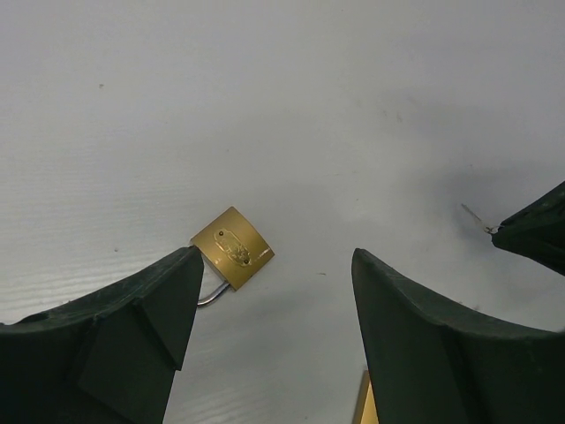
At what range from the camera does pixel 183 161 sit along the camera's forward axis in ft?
0.858

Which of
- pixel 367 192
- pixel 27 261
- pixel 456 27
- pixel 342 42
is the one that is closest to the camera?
pixel 27 261

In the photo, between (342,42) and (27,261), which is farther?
(342,42)

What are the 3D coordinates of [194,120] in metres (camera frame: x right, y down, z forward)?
(-0.073, -0.075, 0.273)

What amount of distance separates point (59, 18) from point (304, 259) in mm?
261

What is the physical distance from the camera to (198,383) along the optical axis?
8.88 inches

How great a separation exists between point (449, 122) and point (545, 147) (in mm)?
142

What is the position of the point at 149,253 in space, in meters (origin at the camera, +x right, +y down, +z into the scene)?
(-0.094, 0.026, 0.237)

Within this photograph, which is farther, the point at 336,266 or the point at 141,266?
the point at 336,266

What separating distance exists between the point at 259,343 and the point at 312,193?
125 mm

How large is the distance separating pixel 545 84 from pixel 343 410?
1.537ft

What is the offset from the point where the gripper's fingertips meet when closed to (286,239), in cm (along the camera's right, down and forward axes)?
(0.5, 0.3, 12.2)

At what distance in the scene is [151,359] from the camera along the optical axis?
0.096 meters

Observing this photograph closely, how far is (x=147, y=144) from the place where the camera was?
25.6cm

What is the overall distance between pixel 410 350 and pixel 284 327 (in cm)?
18.6

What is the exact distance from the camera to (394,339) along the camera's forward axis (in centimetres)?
8.8

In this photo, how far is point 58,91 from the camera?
245mm

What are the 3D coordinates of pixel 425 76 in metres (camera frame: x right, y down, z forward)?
(0.152, -0.151, 0.373)

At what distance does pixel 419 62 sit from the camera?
37.6cm

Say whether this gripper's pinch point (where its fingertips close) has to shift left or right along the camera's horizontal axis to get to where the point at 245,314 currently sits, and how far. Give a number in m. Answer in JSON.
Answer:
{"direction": "left", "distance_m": 0.024}

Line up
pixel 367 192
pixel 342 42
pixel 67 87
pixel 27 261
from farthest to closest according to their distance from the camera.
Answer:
pixel 342 42
pixel 367 192
pixel 67 87
pixel 27 261

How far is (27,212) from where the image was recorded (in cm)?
21.9

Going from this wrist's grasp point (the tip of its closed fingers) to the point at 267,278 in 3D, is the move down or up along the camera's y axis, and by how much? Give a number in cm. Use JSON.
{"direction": "down", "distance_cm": 3.1}

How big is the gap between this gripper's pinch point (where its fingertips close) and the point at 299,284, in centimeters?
12.3

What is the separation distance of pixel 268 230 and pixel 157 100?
0.133m

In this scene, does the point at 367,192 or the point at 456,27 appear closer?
the point at 367,192

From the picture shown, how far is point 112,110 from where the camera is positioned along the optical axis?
0.254m
